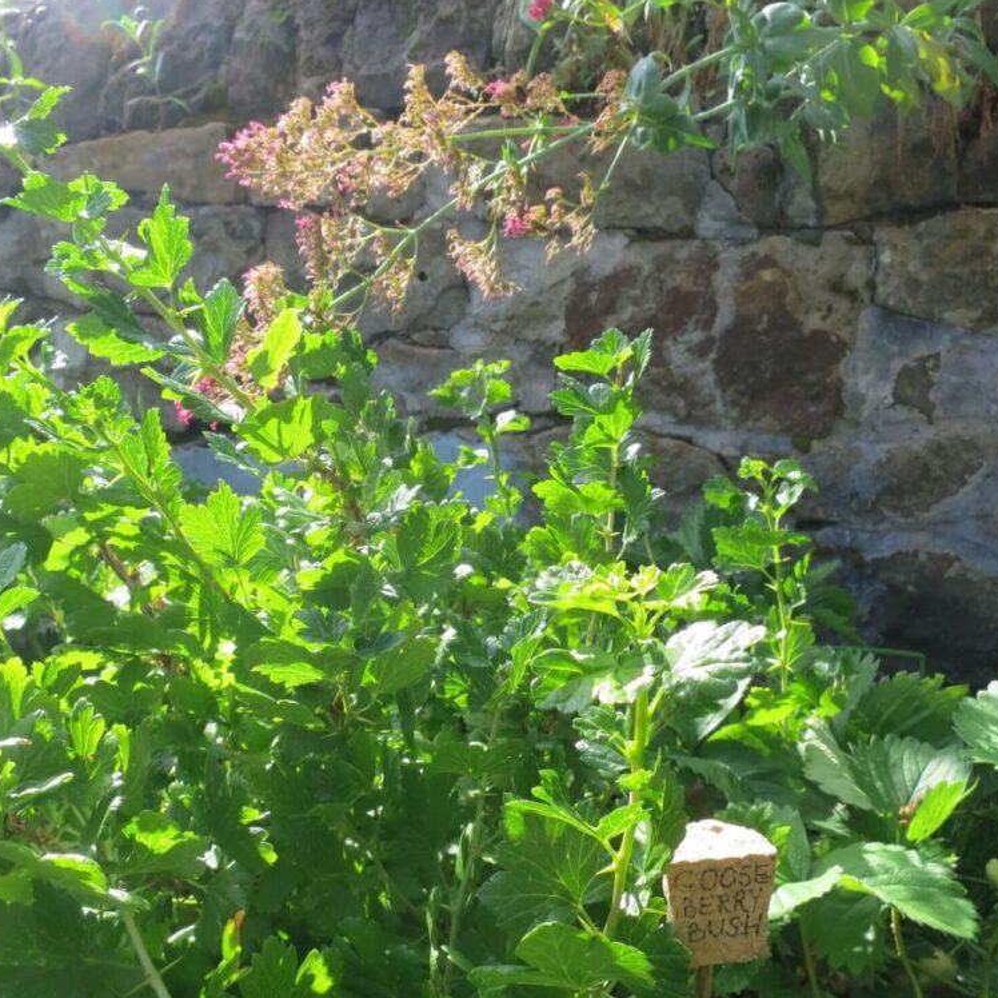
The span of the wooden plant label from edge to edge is 4.1 centimeters.
